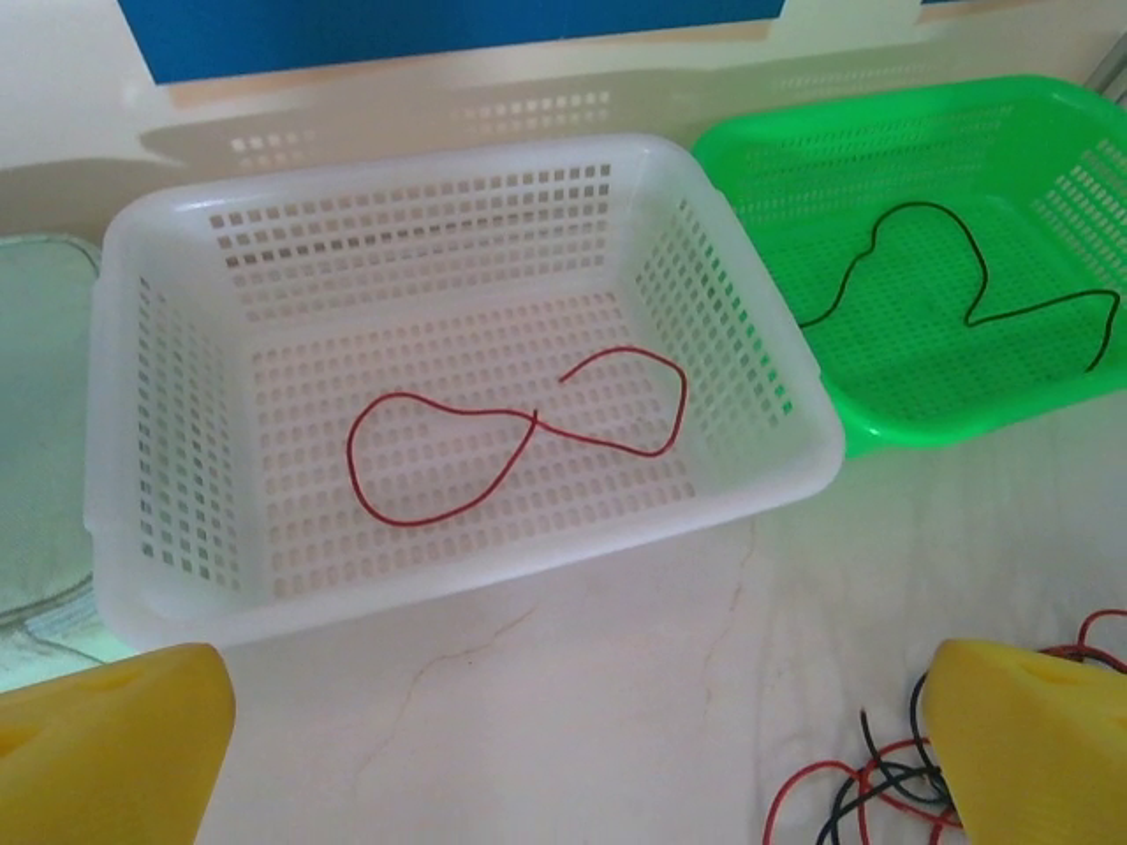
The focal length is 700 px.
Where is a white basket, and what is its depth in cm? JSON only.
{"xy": [161, 425], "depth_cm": 34.4}
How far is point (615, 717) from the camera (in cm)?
37.1
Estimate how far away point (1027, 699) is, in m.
0.074
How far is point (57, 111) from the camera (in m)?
0.392
